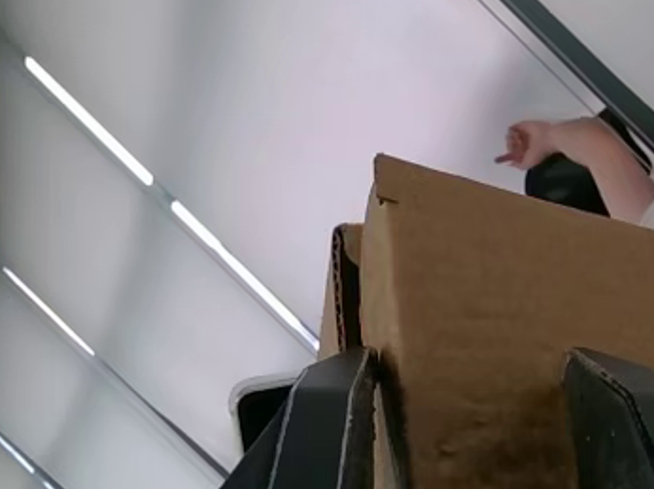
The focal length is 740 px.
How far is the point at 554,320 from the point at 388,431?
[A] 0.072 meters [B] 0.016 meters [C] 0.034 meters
C
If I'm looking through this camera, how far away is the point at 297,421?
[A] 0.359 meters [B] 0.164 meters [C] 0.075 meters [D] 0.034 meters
C
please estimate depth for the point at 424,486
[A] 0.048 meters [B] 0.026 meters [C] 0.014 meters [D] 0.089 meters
D
